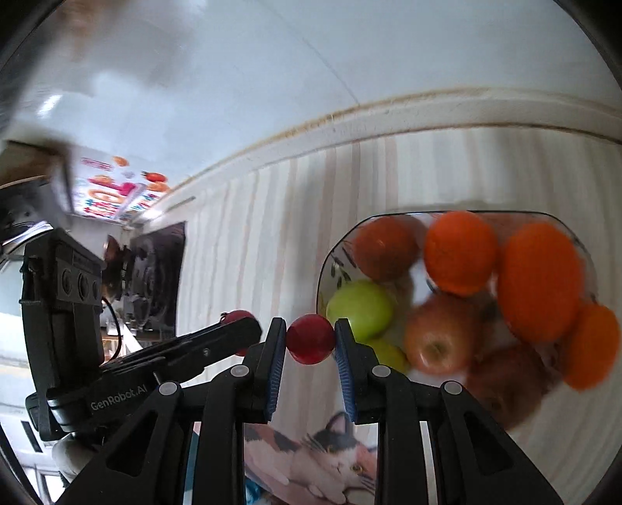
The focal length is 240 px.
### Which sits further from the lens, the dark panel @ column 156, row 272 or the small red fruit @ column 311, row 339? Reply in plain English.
Comparing how far the small red fruit @ column 311, row 339 and the dark panel @ column 156, row 272 are from the camera, the farther is the dark panel.

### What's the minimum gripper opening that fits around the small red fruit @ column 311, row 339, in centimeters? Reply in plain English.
The small red fruit @ column 311, row 339 measures 2.5 centimeters across.

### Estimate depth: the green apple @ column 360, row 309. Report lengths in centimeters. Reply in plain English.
The green apple @ column 360, row 309 has a depth from the camera of 18.0 centimeters.

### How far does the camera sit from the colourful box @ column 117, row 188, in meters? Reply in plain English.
From the lens, the colourful box @ column 117, row 188 is about 0.470 meters away.

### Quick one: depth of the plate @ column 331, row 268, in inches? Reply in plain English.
The plate @ column 331, row 268 has a depth from the camera of 9.4 inches.

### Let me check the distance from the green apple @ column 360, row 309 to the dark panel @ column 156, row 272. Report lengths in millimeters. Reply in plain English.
From the green apple @ column 360, row 309 to the dark panel @ column 156, row 272 it is 515 millimeters.

